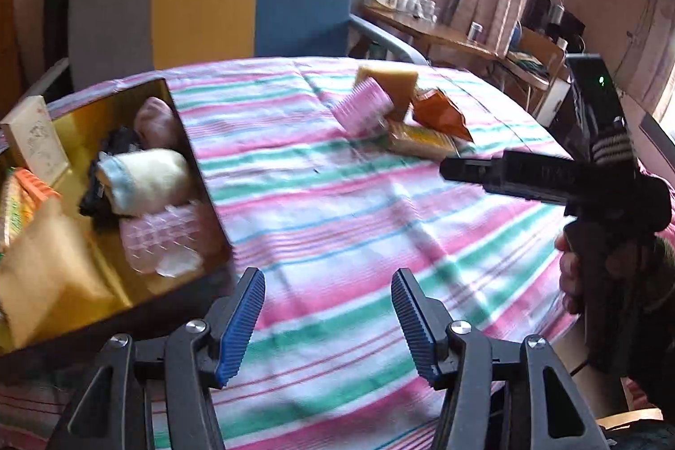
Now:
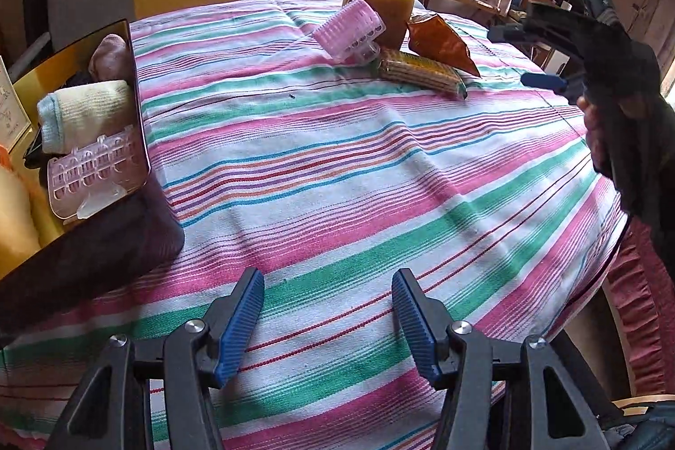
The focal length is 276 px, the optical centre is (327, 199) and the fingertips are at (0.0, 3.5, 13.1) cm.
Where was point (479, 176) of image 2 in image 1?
[465, 238]
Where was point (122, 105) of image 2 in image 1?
[184, 180]
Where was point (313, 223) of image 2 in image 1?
[338, 280]
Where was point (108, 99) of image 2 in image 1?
[172, 173]
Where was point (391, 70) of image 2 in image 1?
[396, 144]
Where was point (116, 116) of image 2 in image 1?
[179, 189]
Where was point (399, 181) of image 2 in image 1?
[402, 247]
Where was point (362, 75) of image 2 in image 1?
[372, 148]
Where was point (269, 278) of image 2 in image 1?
[308, 318]
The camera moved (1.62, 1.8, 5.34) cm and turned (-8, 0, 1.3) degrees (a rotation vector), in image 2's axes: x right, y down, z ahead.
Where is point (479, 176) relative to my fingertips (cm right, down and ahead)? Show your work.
Match in image 1: (465, 238)
Lens distortion: too large to triangulate
Depth by eye ≈ 18.1 cm
Right of the camera ≈ 11.2 cm
Down from the camera ≈ -1.7 cm
From the fingertips = (right, down, depth) − fingertips = (11.2, -1.7, 18.1) − (0.0, 3.5, 13.1) = (11.2, -5.2, 5.0) cm
Between the fingers? no
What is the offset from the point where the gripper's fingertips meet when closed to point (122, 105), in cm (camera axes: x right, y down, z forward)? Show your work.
Match in image 1: (184, 180)
Lens distortion: too large to triangulate
Depth by eye ≈ 11.8 cm
Right of the camera ≈ -11.7 cm
Down from the camera ≈ -5.4 cm
From the fingertips = (right, down, depth) − fingertips = (-11.7, -5.4, 11.8) − (0.0, 3.5, 13.1) = (-11.7, -8.9, -1.3) cm
Between the fingers? no
